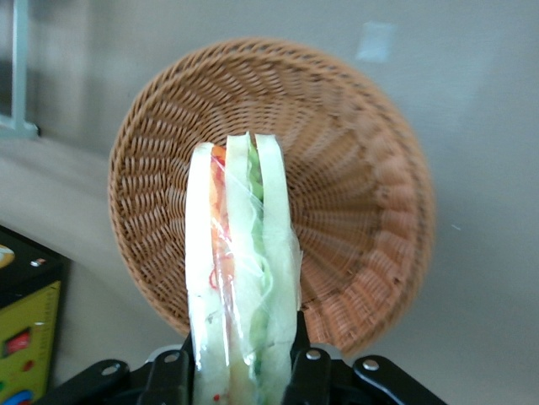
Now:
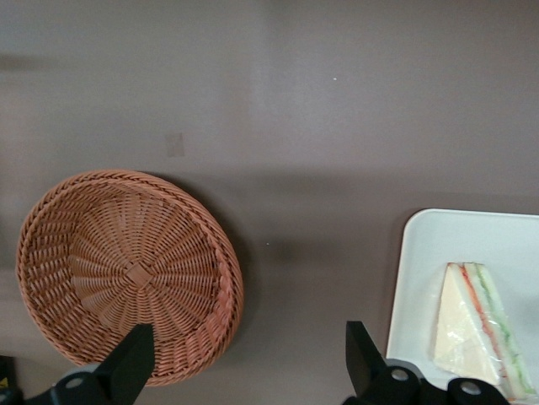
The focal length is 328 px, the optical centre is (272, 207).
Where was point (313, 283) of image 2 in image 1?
[499, 303]
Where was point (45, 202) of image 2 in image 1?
[178, 69]
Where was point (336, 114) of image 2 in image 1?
out of view
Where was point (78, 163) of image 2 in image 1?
[226, 34]
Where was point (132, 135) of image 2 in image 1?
[318, 11]
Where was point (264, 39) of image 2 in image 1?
out of view
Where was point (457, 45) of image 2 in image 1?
out of view
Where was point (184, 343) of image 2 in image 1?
hidden
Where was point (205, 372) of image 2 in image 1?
hidden
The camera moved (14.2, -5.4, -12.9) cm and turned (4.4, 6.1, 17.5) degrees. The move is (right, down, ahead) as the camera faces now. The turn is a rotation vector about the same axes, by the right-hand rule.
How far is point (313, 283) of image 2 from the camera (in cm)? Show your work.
In image 1: (499, 303)
Lens distortion: small
Without the rotation = (499, 303) rotated by (-4.4, -6.1, -17.5) degrees = (475, 258)
Disparity in x = 475 - 313 = 162 px
Pixels from centre = 475 - 272 = 203 px
Depth = (focal length * move right - pixels from centre * move ahead) / disparity = (328 * 14.2 - 203 * (-12.9)) / 162 = (4657.6 - (-2618.7)) / 162 = 7276.3 / 162 = 44.9 cm
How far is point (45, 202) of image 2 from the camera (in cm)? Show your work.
In image 1: (178, 69)
Lens distortion: small
Without the rotation = (178, 69) rotated by (-4.4, -6.1, -17.5) degrees = (108, 132)
Disparity in y = 132 - 202 = -70 px
Pixels from centre = 132 - 207 = -75 px
Depth = (focal length * move down - pixels from centre * move ahead) / disparity = (328 * (-5.4) - (-75) * (-12.9)) / (-70) = (-1771.2 - 967.5) / (-70) = -2738.7 / (-70) = 39.1 cm
